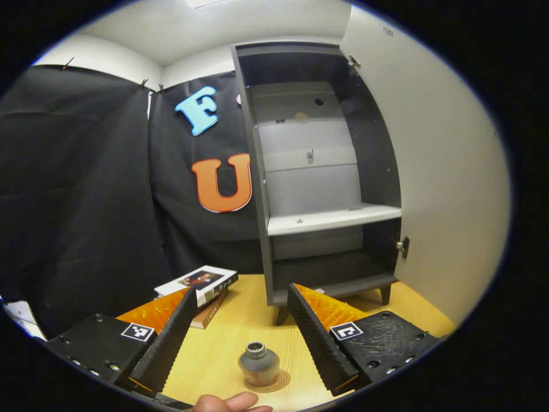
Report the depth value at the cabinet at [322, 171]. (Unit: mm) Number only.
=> 639
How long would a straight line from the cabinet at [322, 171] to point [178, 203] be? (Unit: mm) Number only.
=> 688
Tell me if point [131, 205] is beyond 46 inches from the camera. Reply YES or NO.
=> NO
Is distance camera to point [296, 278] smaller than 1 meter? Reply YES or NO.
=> YES
